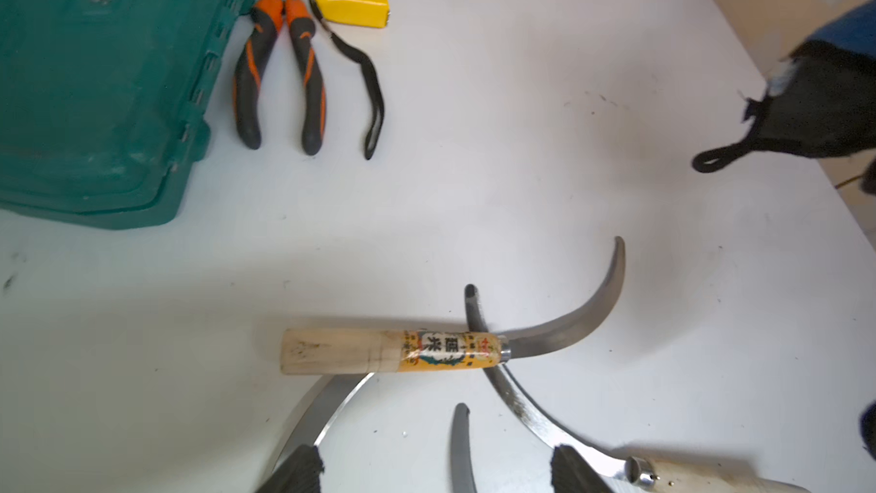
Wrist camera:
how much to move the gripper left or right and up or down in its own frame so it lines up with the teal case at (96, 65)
Left by 15.7 centimeters, up by 10.2 centimeters

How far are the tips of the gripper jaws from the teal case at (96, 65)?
Roughly 21.9 centimeters

